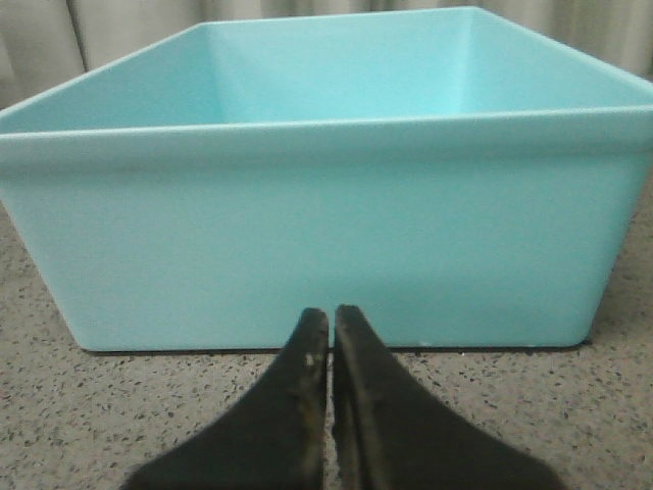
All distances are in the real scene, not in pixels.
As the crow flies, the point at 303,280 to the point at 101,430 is 0.095 m.
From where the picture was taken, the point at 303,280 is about 0.198 m away.
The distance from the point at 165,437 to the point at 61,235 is 0.086 m.
